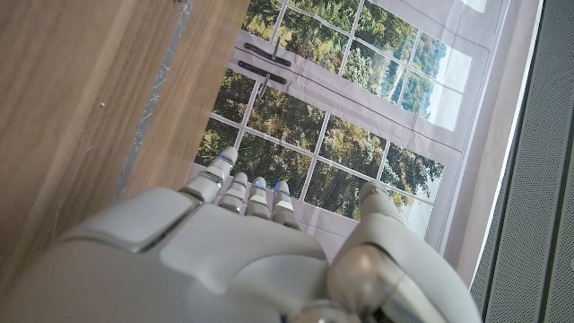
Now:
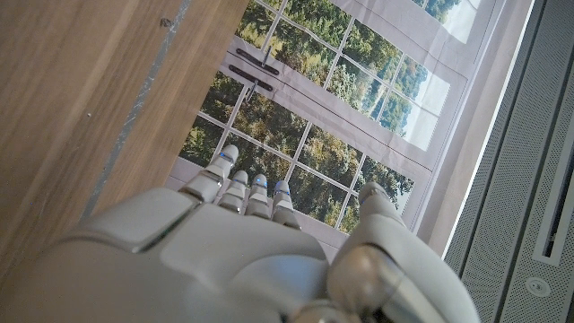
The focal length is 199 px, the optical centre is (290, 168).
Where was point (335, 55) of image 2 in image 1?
[348, 39]
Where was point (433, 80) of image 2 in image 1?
[453, 55]
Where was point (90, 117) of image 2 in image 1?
[103, 108]
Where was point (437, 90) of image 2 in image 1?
[458, 65]
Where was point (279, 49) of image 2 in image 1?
[289, 39]
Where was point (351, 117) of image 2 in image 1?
[370, 103]
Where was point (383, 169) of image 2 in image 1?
[410, 155]
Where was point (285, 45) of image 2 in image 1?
[295, 34]
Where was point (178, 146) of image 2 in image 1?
[193, 152]
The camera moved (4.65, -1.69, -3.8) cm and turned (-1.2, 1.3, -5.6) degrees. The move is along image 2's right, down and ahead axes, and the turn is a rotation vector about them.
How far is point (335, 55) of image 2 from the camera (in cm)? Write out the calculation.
Same point in image 1: (348, 39)
Lens distortion: small, but non-square pixels can throw off triangulation
Depth ≈ 58.4 cm
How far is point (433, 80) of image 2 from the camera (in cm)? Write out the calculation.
Same point in image 1: (453, 55)
Lens distortion: small, but non-square pixels can throw off triangulation
Depth ≈ 65.5 cm
